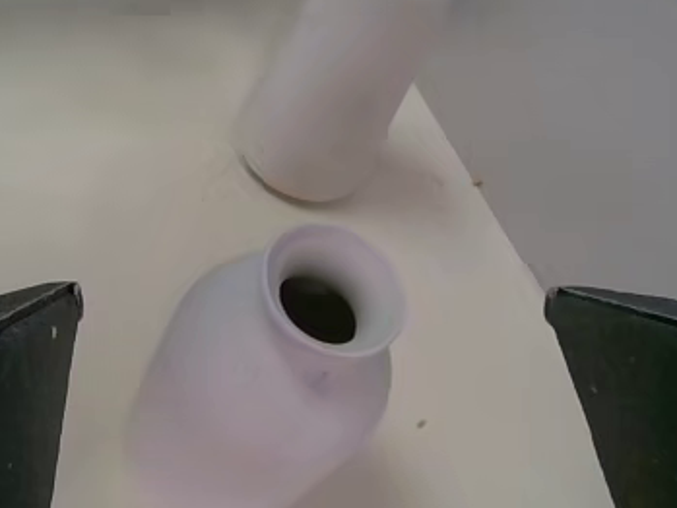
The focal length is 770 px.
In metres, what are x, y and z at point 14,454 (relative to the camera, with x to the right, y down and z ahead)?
(-0.033, 0.020, 0.075)

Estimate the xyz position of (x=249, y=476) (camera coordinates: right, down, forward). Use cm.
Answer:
(-3.0, 7.4, 25.4)

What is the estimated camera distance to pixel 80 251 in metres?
0.366

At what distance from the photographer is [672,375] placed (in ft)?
0.266

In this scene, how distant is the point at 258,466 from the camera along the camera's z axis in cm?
24.9

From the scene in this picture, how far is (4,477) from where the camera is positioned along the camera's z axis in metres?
0.071

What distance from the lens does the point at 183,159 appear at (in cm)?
42.7

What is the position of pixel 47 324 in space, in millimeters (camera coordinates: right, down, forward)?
(-34, 8, 88)

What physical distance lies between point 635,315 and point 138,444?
235mm

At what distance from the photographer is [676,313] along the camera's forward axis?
0.083 metres

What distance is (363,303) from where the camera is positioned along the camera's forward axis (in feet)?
0.805

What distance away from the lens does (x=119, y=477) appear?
313mm

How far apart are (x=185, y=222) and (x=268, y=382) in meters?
0.192

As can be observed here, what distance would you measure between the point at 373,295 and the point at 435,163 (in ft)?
0.939

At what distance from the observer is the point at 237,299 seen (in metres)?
0.246
